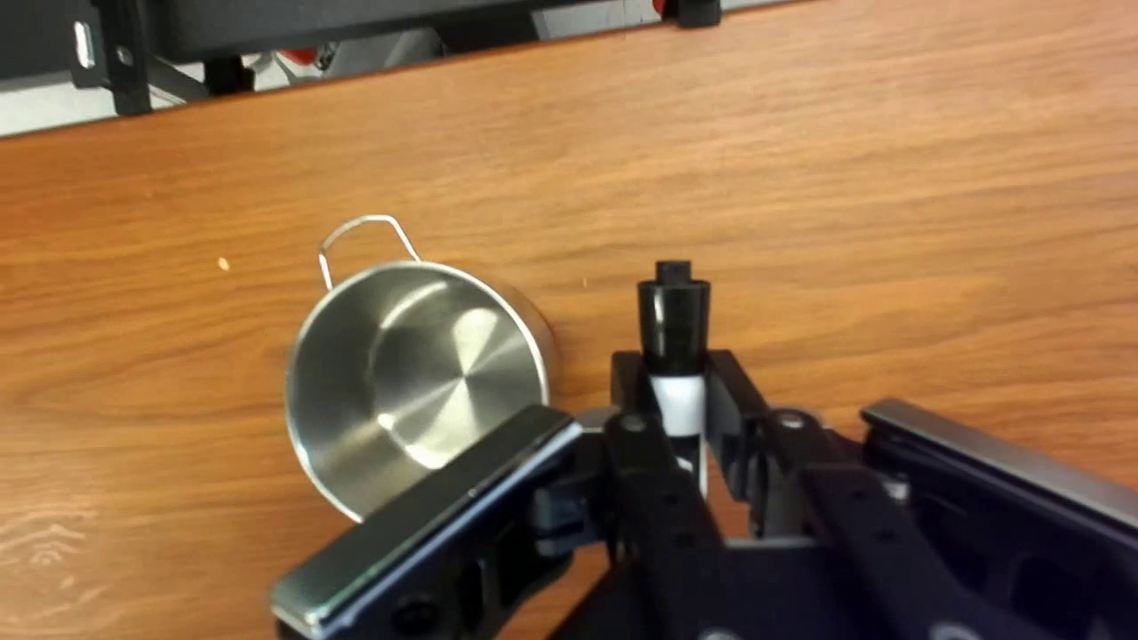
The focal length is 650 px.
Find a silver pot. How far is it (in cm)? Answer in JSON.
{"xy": [424, 354], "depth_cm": 30.1}
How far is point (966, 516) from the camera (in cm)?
11.4
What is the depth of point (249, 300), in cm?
31.2
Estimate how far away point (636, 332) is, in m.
0.292
